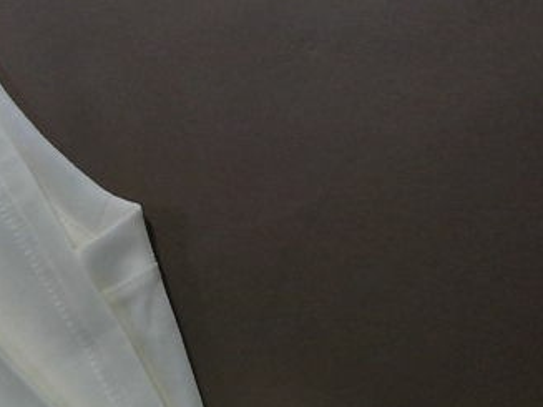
measured depth of point (113, 339) (cm): 29.4
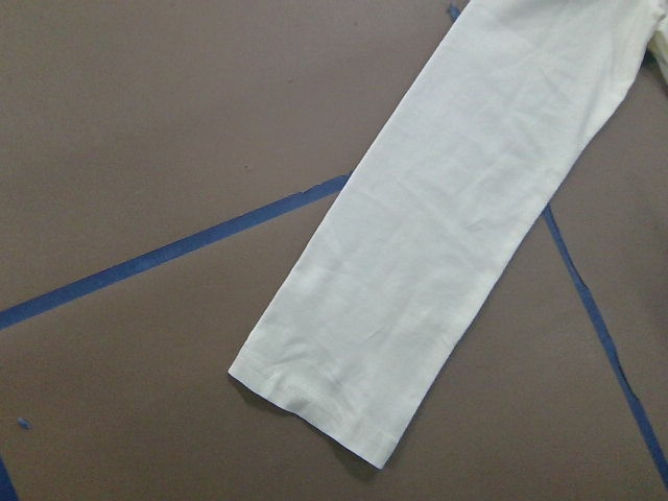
measured depth of point (123, 463) (cm): 28.9
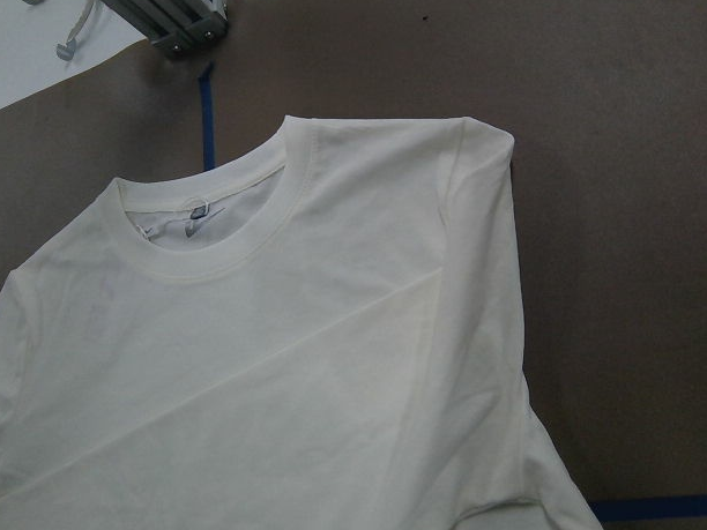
measured depth of point (638, 119) (cm): 30.4
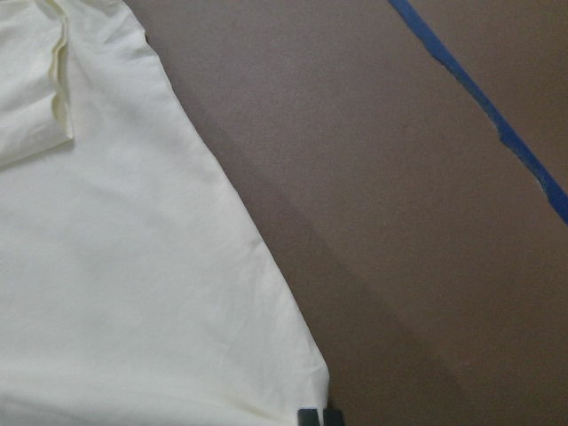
measured depth of point (387, 77) (cm): 24.6
